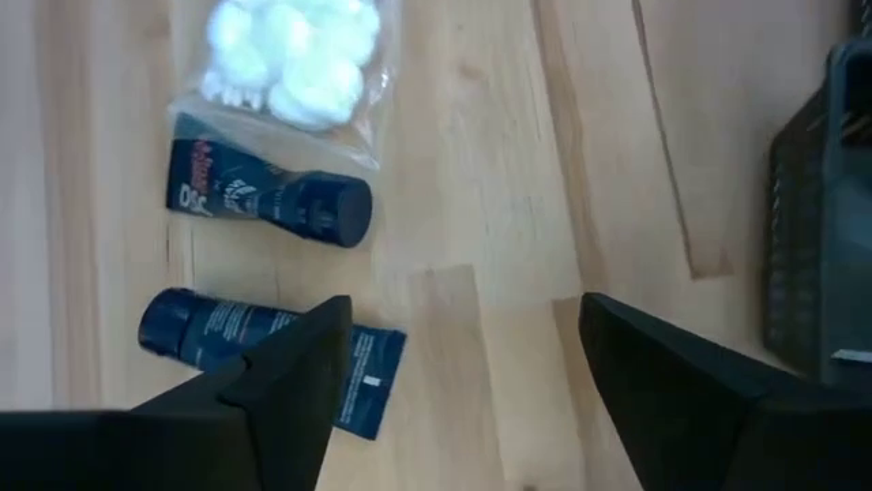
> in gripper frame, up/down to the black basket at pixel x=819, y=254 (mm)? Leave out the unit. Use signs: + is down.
-7
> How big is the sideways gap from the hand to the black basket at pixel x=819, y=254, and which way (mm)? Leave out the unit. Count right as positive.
102
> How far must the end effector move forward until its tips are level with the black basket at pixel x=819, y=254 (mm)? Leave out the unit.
24
